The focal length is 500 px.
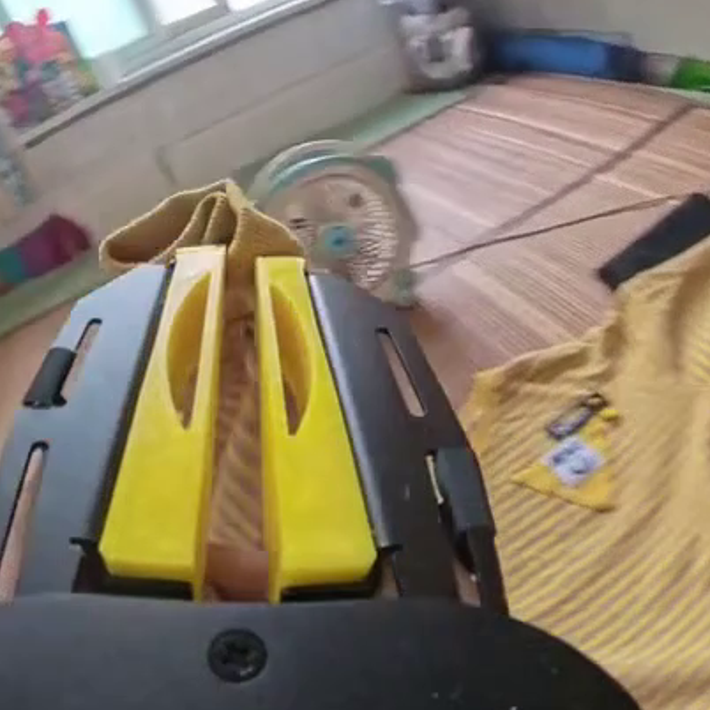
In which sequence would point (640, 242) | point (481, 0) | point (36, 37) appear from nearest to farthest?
1. point (640, 242)
2. point (36, 37)
3. point (481, 0)

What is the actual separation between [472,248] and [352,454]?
0.864 m

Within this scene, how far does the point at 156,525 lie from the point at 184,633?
20mm

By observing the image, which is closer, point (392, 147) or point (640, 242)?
point (640, 242)

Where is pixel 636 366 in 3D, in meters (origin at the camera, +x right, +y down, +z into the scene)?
(0.363, 0.024, 0.600)

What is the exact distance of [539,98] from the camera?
50.24 inches

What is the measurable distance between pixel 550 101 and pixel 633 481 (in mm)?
1126

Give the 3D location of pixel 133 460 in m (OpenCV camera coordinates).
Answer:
(-0.034, 0.017, 0.072)

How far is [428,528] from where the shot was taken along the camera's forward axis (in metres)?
0.074

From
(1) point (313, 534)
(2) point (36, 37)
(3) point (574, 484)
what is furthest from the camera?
(2) point (36, 37)

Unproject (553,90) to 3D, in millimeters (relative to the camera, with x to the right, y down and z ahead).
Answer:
(615, -733, 1283)

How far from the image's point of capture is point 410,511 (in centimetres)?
7.6

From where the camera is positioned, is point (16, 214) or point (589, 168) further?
point (16, 214)

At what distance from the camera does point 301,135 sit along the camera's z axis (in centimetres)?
160.8

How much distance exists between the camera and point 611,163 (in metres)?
0.941

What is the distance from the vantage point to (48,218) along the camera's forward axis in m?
1.348

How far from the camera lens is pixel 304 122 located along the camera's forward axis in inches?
62.29

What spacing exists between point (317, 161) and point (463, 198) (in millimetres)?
427

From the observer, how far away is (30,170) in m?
1.222

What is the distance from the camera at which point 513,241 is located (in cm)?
86.9

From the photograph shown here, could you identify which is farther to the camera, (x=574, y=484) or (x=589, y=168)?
(x=589, y=168)

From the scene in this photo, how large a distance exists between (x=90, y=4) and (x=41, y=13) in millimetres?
182

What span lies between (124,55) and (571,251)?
150.8 cm
